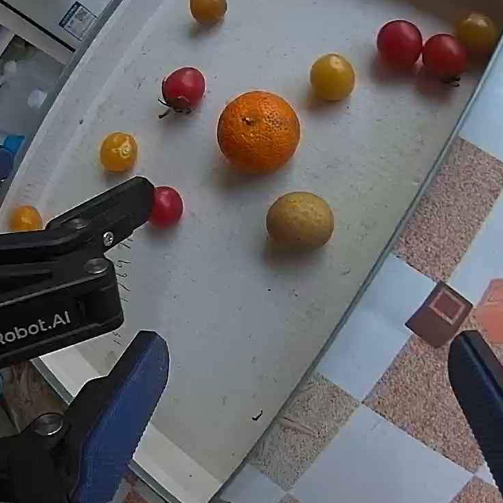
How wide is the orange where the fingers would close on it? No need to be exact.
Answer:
My estimate is 0.04 m.
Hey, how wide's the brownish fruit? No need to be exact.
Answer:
About 0.03 m across.
